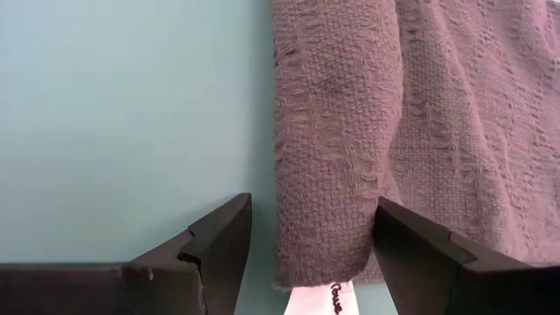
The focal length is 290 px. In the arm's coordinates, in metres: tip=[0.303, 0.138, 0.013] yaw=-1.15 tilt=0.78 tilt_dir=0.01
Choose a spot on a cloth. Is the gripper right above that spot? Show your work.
Cloth: pixel (416, 105)
Going straight down, the gripper lands at: (307, 207)
Gap right in the picture ≈ 0.049 m
Gap up in the picture ≈ 0.047 m
Picture right, in the arm's axes = (cos(yaw), sin(yaw)) = (cos(-1.15), sin(-1.15)) = (0.408, -0.913)
Picture up, in the arm's axes = (-sin(yaw), cos(yaw)) = (0.913, 0.408)
Move = gap right · picture right + gap up · picture up = 0.049 · (0.408, -0.913) + 0.047 · (0.913, 0.408) = (0.063, -0.026) m
Goal = tip + move = (0.303, 0.138) + (0.063, -0.026) = (0.366, 0.112) m
Distance to move = √(0.063² + (-0.026)²) = 0.068 m
Lined up (within 0.02 m)? 0.068 ≥ 0.02, so no
